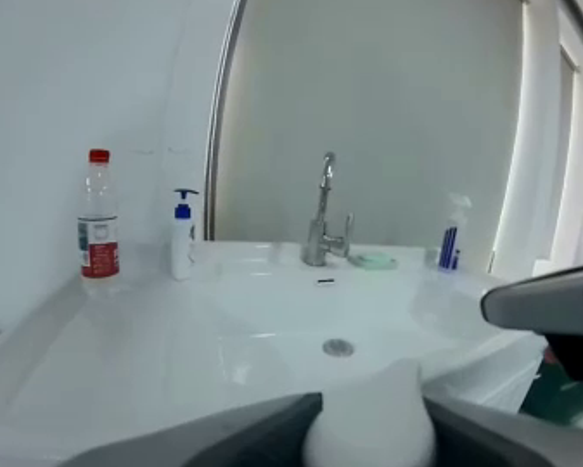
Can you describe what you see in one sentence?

I see a white washbasin with a chrome faucet, a few bottles along its back edge, and a large mirror or pale panel behind it.

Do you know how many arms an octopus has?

Eight

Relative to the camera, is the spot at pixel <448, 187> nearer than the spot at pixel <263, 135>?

No.

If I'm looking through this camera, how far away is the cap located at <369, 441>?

Around 5.8 cm.

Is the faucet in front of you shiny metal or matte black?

Shiny metal

